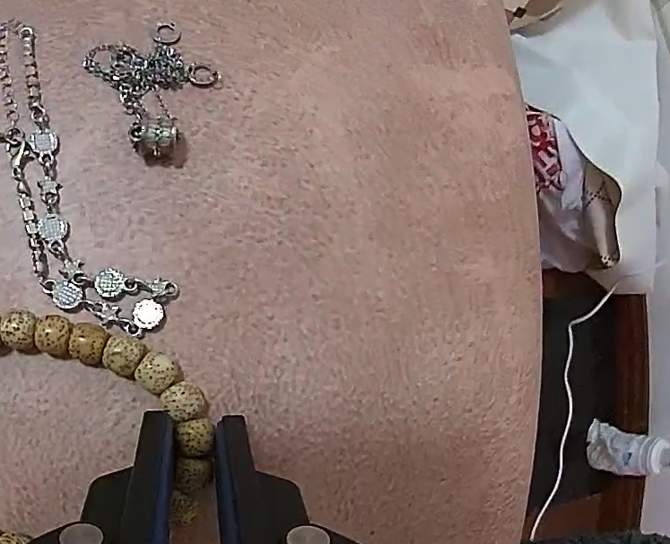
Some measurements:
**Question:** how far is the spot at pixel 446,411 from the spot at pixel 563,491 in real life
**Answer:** 62.0 cm.

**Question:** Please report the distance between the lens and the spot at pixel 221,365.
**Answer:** 13.0 cm.

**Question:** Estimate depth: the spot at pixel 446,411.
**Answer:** 14.7 cm.

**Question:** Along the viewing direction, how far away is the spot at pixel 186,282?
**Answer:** 13.1 cm.

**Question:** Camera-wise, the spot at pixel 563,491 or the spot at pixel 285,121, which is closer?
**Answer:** The spot at pixel 285,121.

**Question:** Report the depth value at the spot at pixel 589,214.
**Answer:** 53.6 cm.

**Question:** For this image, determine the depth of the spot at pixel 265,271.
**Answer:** 13.7 cm.

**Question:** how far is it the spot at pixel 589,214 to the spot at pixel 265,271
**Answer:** 49.5 cm.

